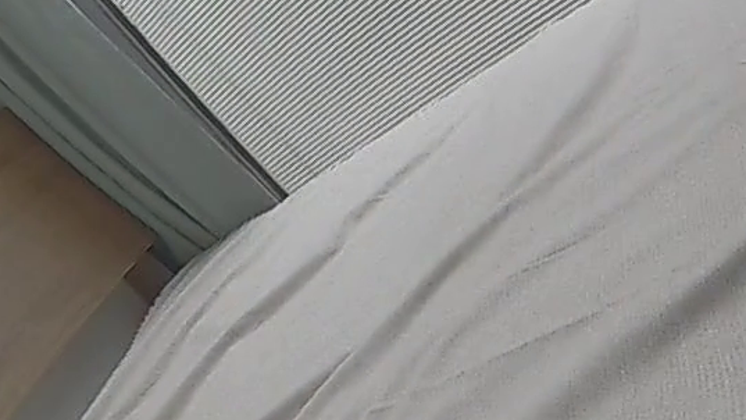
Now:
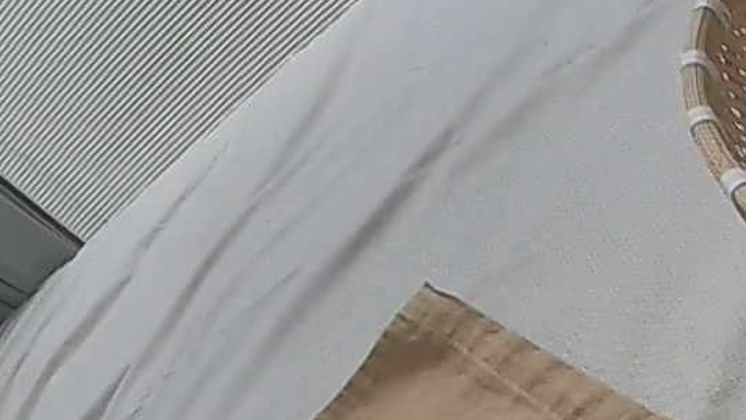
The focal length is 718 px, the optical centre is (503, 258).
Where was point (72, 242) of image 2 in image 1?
[274, 192]
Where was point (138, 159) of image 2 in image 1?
[357, 116]
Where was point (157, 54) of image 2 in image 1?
[394, 6]
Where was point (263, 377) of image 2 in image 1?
out of view
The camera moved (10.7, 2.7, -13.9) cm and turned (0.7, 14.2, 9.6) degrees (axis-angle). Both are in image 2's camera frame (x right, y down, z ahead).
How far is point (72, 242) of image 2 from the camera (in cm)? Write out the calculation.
In image 1: (274, 192)
Lens distortion: too large to triangulate
Depth by eye ≈ 129.9 cm
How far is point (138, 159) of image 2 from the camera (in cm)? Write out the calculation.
In image 1: (357, 116)
Lens distortion: too large to triangulate
Depth by eye ≈ 127.3 cm
